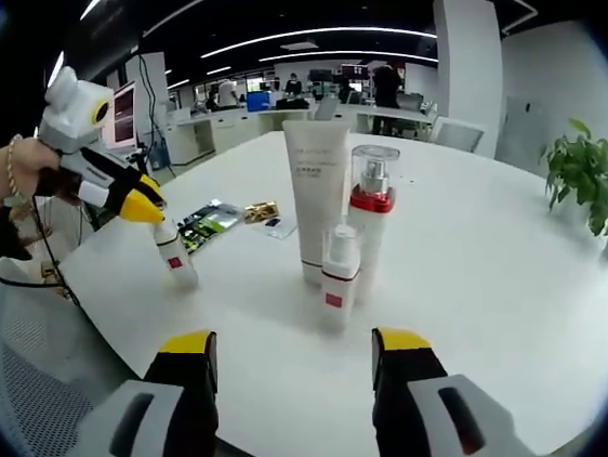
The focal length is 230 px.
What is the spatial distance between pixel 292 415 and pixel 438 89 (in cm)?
338.2

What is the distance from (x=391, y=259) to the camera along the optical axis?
1.019 feet

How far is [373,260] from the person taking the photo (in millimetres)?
215

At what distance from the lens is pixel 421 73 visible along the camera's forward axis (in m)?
4.346

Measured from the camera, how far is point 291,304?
257 mm

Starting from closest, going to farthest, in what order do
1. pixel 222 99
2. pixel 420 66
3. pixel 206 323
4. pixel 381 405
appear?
pixel 381 405, pixel 206 323, pixel 222 99, pixel 420 66

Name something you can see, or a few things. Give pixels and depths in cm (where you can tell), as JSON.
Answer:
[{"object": "red-collared pump bottle", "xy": [369, 217], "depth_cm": 19.1}, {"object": "short white bottle", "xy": [336, 274], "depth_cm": 17.7}, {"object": "white table", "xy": [492, 286]}, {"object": "tall white tube", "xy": [315, 198], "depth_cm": 21.9}]

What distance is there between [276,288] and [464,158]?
3.085 feet

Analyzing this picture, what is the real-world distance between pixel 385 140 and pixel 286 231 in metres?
0.790

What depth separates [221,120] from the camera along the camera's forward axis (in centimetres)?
268.0

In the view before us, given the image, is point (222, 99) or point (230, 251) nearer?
point (230, 251)

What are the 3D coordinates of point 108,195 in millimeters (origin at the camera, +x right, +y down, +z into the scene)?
(-184, -33, 157)

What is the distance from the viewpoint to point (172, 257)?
24.0 centimetres

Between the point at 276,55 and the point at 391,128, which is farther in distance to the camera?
the point at 276,55

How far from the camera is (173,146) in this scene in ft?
10.356

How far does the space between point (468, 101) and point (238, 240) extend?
2.925 meters

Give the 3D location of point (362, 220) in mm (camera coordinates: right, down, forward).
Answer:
(51, -7, 196)

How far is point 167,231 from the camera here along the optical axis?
0.734ft
